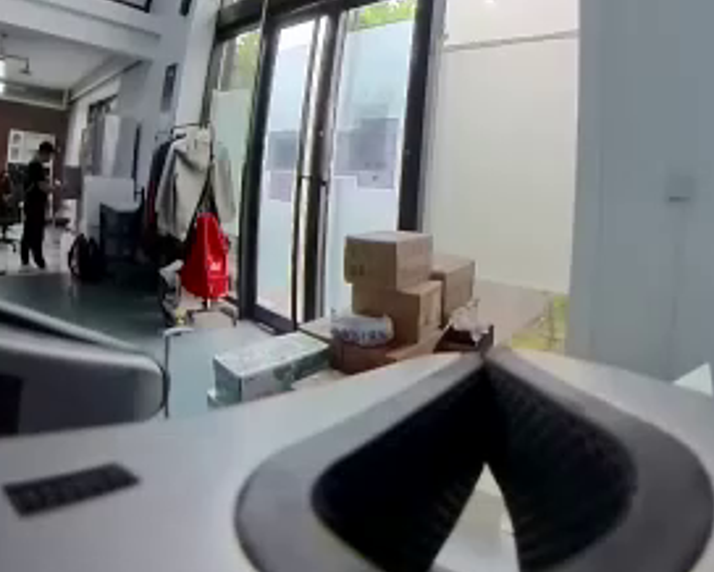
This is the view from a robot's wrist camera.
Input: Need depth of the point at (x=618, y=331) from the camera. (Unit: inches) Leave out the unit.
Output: 48.5
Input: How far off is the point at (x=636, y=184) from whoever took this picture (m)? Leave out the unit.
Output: 1.084
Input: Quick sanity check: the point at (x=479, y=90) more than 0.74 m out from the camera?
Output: yes
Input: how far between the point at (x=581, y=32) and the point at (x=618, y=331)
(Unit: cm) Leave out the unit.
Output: 114.0
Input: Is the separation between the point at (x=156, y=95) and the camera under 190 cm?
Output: no
